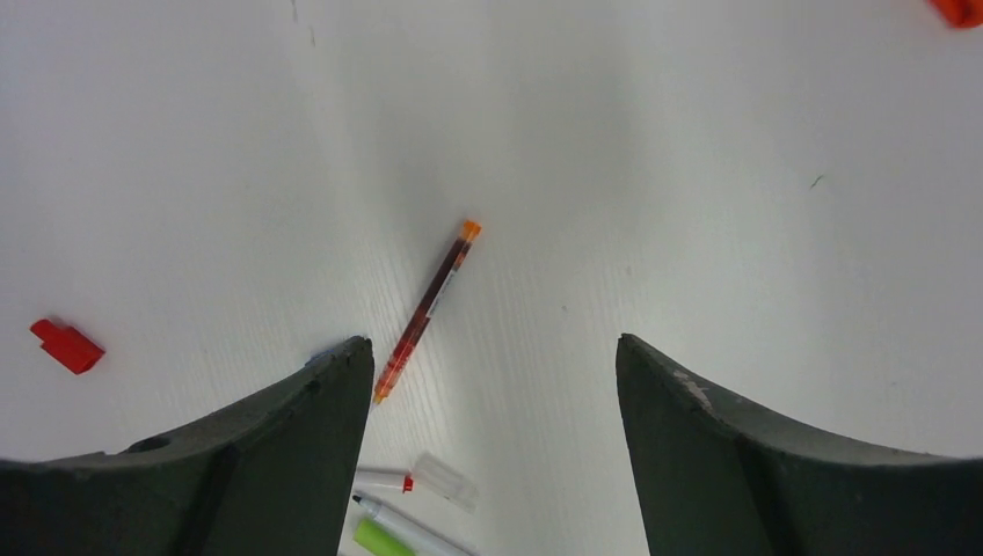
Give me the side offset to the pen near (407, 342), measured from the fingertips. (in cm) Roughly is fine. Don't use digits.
Left five centimetres
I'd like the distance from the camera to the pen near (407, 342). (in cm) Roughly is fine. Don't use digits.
Twenty-eight centimetres
